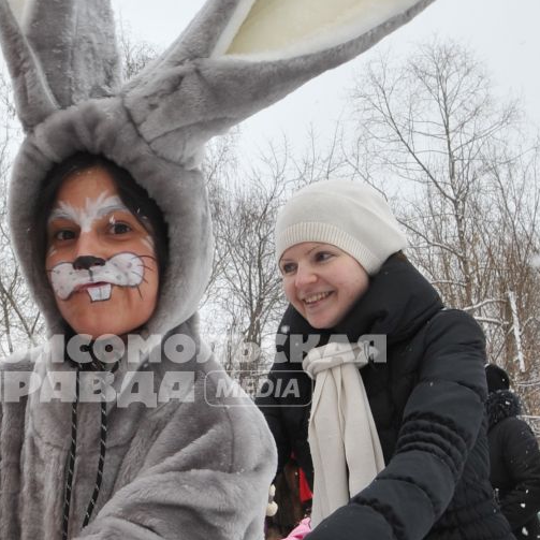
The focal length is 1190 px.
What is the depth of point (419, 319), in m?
2.00
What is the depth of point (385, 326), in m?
2.01
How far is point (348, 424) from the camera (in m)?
2.05
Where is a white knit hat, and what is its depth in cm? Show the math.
Pixel: (340, 221)
Edges: (280, 209), (405, 236)
Size in pixels = √((405 - 280)² + (236 - 209)²) = 128 px
Physical size ≈ 21.9 cm
Distance = focal length · physical size / size in pixels = 1190 · 21.9 / 128 = 203.6 cm
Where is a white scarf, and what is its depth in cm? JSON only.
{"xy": [345, 458], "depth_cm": 205.9}
